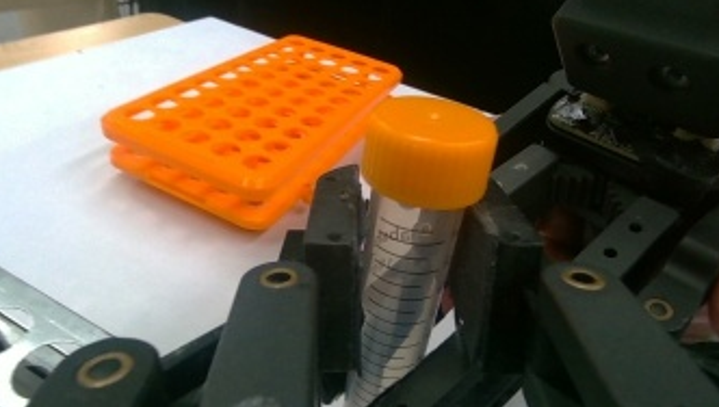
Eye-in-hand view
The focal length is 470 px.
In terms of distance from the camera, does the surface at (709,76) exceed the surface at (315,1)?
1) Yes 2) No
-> 2)
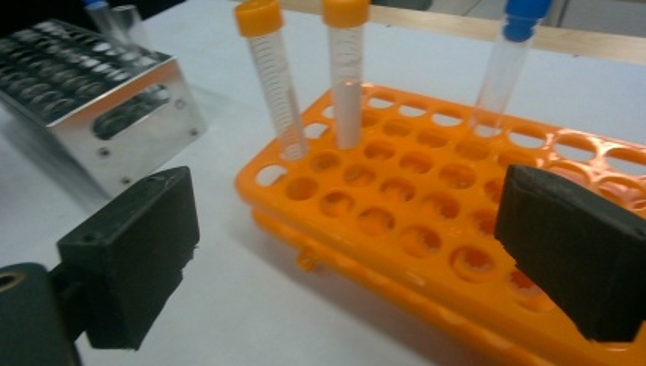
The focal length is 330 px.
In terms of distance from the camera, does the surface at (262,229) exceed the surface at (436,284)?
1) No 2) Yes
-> 2)
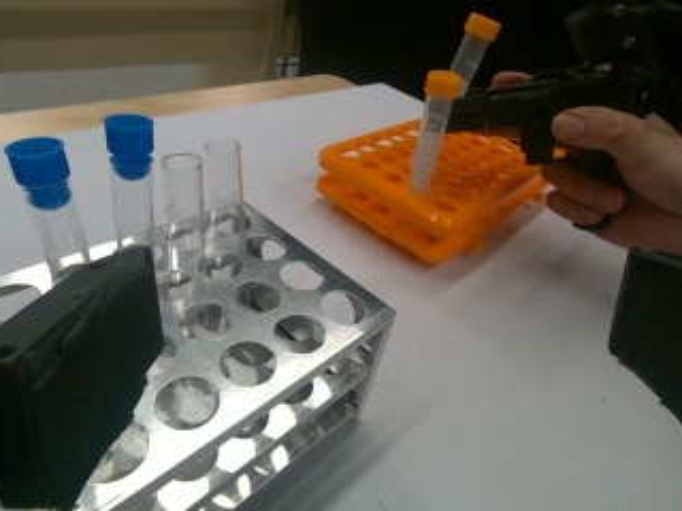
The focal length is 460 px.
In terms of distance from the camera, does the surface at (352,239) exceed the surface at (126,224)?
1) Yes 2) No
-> 1)
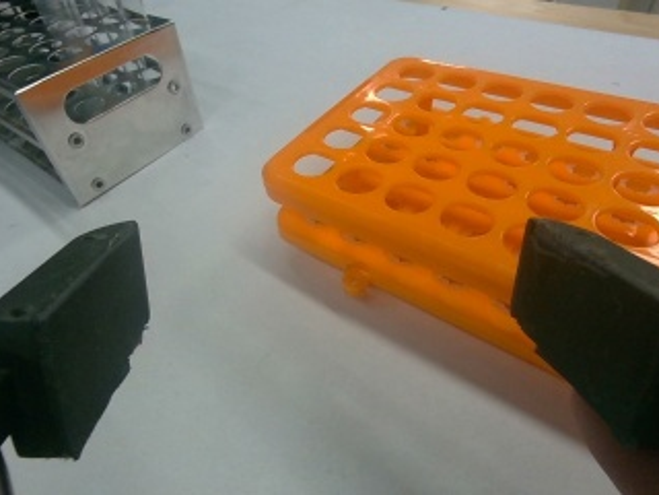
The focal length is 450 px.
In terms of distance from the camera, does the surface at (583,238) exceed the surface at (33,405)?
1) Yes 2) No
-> 1)
